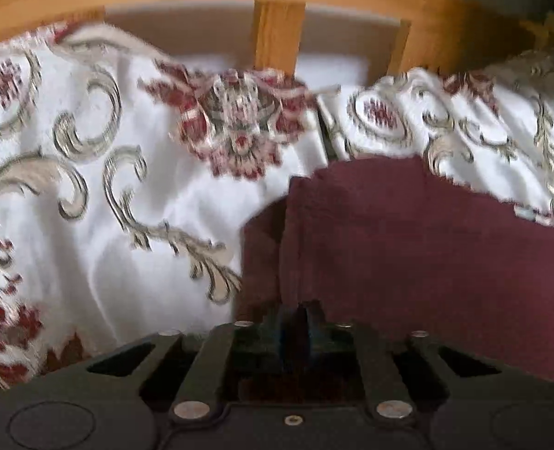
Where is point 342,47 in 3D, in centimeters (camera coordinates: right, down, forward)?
(7.6, -21.3, 36.9)

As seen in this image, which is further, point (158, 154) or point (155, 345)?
point (158, 154)

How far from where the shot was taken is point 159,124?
0.789ft

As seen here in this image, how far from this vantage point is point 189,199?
0.236m

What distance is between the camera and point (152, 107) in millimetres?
240

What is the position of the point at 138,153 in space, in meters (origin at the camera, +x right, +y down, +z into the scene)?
(-0.097, -0.050, 0.226)

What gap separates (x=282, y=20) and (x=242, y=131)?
0.128 m

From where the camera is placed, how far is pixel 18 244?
147mm

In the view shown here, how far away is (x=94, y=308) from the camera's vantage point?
16.4cm

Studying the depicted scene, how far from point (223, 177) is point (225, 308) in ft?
0.358

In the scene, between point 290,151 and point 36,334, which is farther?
point 290,151

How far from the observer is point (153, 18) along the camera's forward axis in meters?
0.266

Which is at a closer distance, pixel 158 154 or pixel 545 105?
pixel 158 154

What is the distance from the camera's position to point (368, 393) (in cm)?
6.4

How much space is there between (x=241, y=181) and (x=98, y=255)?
116 millimetres

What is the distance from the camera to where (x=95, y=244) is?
187mm

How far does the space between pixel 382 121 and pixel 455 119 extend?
0.324 feet

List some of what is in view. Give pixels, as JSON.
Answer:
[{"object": "small maroon garment", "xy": [451, 259]}]
